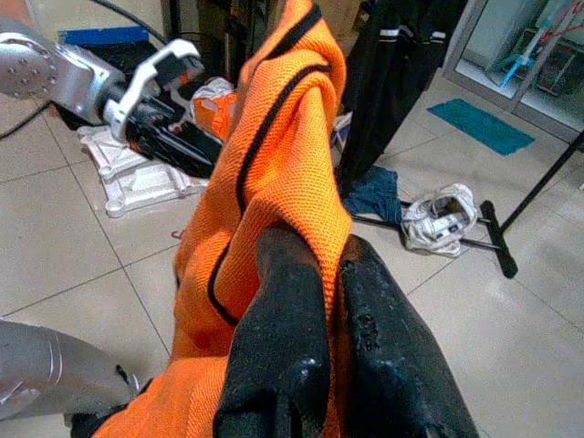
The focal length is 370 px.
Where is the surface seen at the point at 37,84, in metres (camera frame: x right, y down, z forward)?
(-0.218, -0.114, 0.317)

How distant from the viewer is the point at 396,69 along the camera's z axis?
100.0 cm

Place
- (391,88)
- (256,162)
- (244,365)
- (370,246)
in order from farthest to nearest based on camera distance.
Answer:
(391,88), (256,162), (370,246), (244,365)

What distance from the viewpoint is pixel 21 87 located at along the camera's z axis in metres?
0.311

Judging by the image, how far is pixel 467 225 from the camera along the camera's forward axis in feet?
4.092

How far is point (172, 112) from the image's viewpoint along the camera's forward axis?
0.342 metres

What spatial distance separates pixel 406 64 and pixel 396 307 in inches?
42.19

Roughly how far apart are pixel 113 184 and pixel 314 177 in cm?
139.5

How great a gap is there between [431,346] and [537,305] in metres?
1.373

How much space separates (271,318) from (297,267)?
0.012 metres

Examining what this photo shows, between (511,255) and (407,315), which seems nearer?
(407,315)

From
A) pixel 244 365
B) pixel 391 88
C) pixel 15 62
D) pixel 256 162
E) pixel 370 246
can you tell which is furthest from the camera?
pixel 391 88

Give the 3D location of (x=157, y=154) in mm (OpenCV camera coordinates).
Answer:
(-123, -57, 338)

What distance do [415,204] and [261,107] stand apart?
1.342m

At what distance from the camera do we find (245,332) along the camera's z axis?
2.46 inches

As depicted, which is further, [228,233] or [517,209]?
[517,209]

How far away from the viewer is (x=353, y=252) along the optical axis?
0.081 m

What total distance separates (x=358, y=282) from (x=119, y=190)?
54.77 inches

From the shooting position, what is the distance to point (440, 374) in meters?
0.058

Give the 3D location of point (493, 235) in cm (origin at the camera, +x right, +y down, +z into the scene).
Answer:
(73.6, 7.2, 133.7)

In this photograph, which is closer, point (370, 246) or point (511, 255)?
point (370, 246)

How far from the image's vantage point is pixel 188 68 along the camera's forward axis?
34.2cm

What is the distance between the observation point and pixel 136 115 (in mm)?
329
